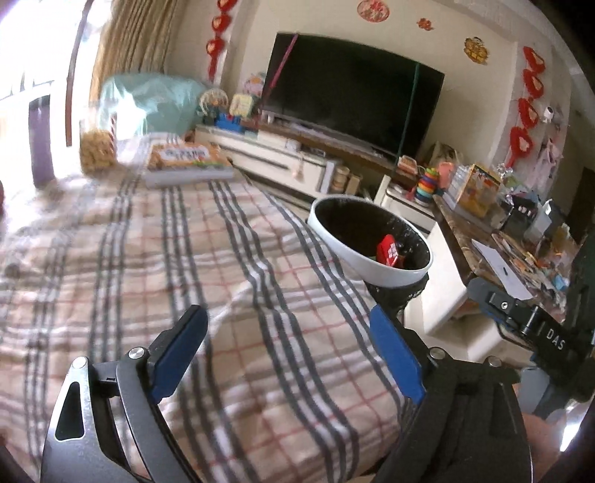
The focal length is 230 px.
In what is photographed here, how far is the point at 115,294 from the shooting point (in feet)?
0.537

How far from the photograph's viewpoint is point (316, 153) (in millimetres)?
1482

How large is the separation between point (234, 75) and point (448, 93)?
182.8 centimetres

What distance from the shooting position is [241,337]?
0.562ft

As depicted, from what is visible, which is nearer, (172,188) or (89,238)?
(89,238)

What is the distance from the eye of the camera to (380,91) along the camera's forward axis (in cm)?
112.5

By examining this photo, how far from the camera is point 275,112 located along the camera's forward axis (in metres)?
1.521

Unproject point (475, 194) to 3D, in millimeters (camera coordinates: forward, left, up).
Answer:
(720, -816, 213)

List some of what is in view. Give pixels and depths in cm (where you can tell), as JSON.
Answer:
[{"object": "large book", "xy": [186, 164], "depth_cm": 36.8}, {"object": "white trash bin", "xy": [376, 269], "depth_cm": 24.5}, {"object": "cluttered marble counter", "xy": [521, 245]}, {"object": "TV", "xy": [350, 108], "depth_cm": 128.3}]

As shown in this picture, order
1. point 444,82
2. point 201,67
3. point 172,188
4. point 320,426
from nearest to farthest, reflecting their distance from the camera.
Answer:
point 320,426 < point 172,188 < point 444,82 < point 201,67

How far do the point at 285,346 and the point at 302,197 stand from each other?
1.440m

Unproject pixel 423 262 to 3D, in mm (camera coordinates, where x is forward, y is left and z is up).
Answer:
(307, -212, -28)

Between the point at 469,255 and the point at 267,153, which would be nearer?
the point at 469,255

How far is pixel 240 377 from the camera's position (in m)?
0.143

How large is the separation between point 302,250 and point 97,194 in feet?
1.120

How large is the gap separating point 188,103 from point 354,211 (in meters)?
1.827

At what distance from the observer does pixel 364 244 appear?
420mm

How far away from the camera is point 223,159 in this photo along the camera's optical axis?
0.422 meters
